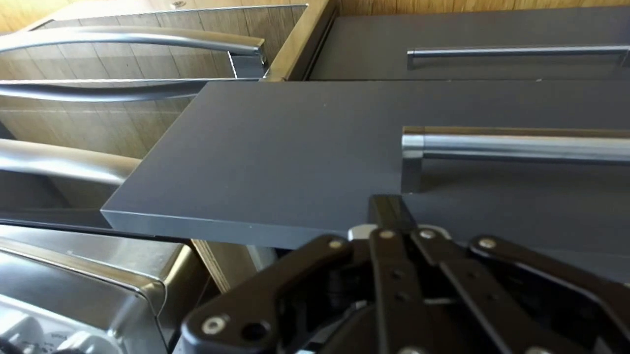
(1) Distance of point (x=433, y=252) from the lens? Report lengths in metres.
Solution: 0.115 m.
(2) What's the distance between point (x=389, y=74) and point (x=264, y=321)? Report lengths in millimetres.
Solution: 605 mm.
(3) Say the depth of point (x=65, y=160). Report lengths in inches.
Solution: 13.9 in.
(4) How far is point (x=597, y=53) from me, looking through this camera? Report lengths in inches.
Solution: 22.8 in.
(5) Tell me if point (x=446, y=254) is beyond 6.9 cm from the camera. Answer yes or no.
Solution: Yes.
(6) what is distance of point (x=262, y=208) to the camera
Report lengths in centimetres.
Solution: 19.0 cm.
